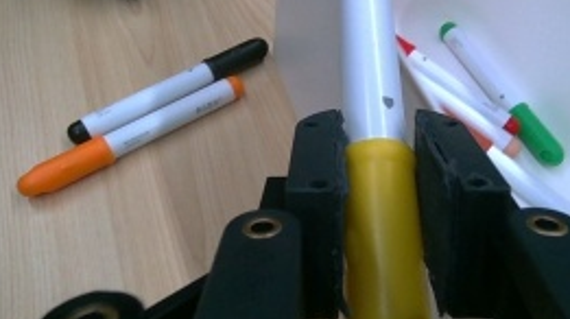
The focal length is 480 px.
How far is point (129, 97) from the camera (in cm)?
28.3
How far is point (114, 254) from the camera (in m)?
0.243
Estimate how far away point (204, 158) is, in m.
0.284
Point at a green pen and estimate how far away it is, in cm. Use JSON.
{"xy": [536, 136], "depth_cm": 31.5}
